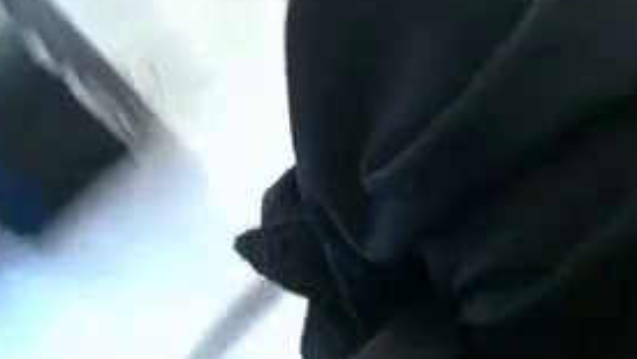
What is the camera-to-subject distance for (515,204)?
84 millimetres

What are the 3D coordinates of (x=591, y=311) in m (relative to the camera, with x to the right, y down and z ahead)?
(0.032, 0.015, 0.084)

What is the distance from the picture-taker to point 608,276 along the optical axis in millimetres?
80

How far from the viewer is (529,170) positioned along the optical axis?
0.08m

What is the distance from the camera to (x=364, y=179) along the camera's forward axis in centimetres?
9.6

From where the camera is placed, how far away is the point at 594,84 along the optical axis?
0.08 meters

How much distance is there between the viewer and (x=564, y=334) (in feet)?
0.28

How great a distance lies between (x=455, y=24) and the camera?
0.09m

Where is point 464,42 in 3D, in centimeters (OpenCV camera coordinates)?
(1.8, -1.7, 9.0)

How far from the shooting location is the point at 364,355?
0.08 m

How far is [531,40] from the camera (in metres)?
0.08

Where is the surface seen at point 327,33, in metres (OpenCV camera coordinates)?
(0.002, -0.019, 0.098)
